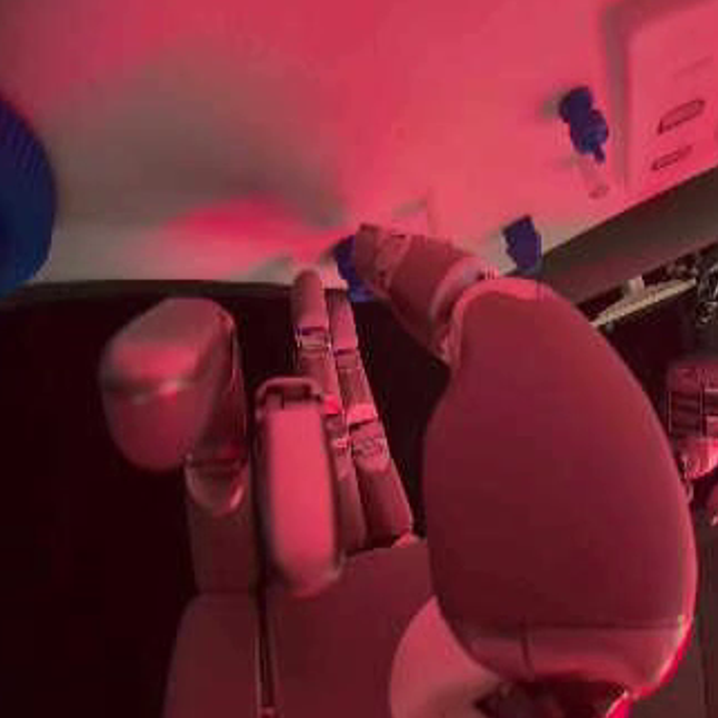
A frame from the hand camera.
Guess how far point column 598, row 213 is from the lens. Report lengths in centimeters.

15.4cm.

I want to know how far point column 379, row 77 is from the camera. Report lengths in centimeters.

6.4cm.

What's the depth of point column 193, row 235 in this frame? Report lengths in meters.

0.101m.

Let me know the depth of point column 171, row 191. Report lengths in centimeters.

7.9cm.

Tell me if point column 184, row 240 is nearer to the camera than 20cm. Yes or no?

Yes.

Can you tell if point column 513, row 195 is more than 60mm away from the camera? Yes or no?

Yes.

